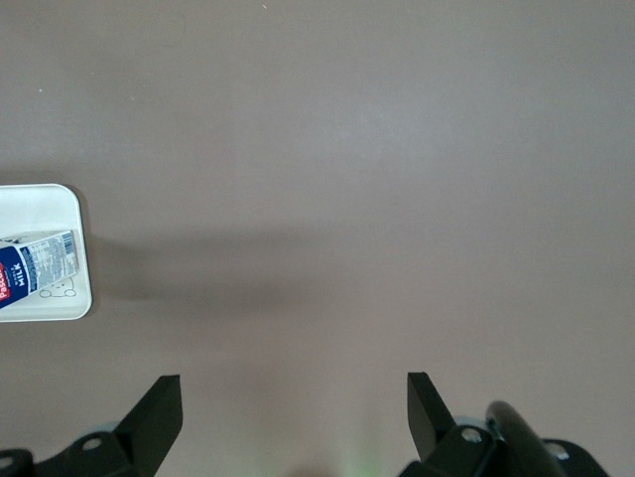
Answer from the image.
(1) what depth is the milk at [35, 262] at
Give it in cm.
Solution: 51.5 cm
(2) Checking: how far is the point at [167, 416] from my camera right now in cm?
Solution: 13.6 cm
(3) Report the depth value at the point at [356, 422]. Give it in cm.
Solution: 65.5 cm
